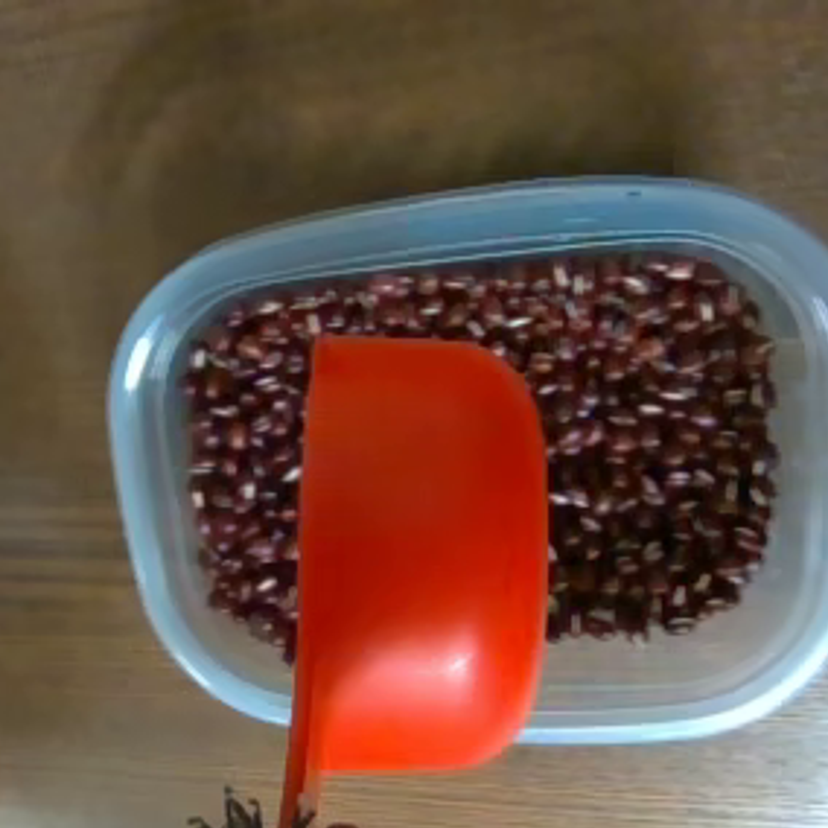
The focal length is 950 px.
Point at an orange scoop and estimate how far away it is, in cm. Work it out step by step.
Position in the image: (421, 572)
Opposite edges: (301, 583), (542, 598)
Span in pixels = sqrt((542 - 301)^2 + (598 - 583)^2) = 241 px
True span: about 2.6 cm
Distance from the camera = focal length * true span / span in pixels = 950 * 2.6 / 241 = 10.2 cm
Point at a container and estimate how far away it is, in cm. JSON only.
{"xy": [686, 686], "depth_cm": 20.9}
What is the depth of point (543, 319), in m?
0.219
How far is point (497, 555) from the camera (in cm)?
10.0
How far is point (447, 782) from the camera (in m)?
0.312
